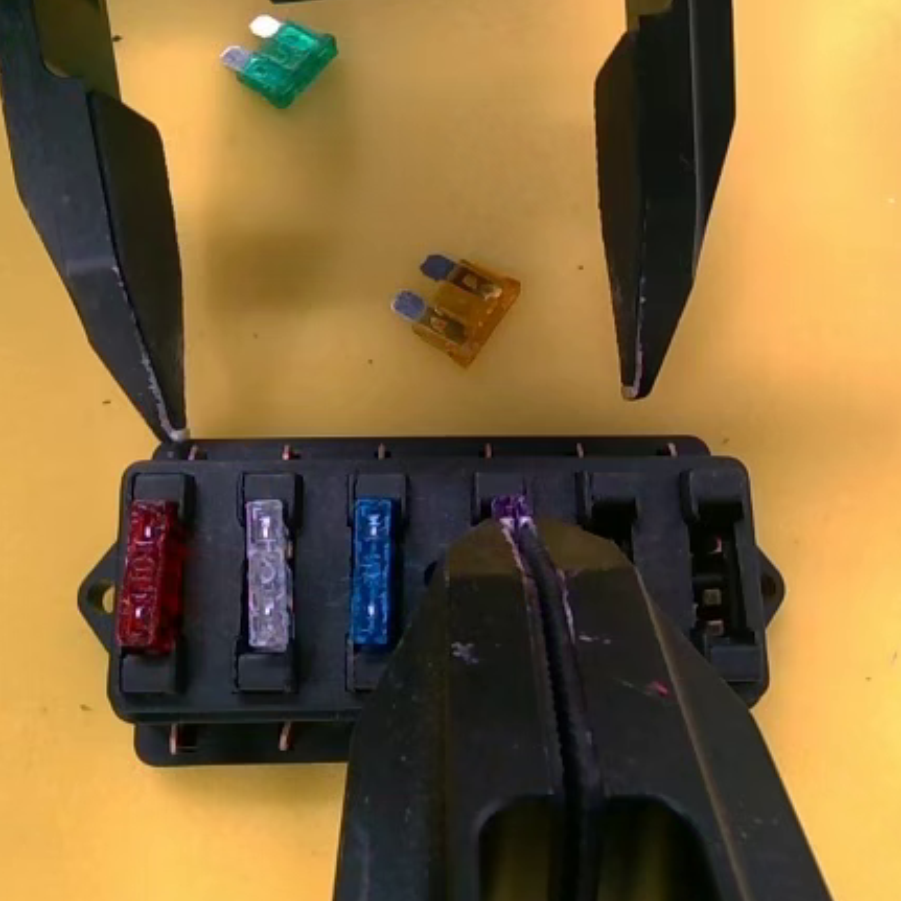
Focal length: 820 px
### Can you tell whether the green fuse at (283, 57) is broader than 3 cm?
No.

